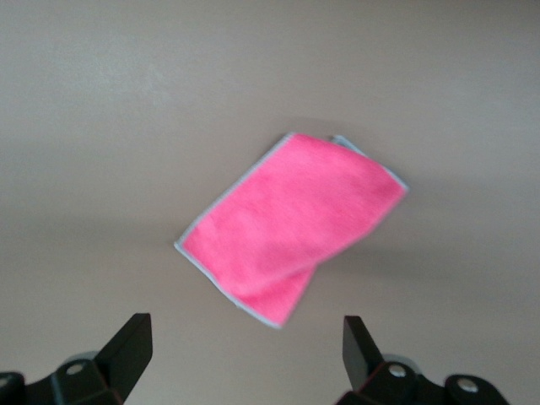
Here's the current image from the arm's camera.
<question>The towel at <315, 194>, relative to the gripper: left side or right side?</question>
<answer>Right.</answer>
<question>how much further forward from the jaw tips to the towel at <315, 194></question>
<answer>202 mm.</answer>
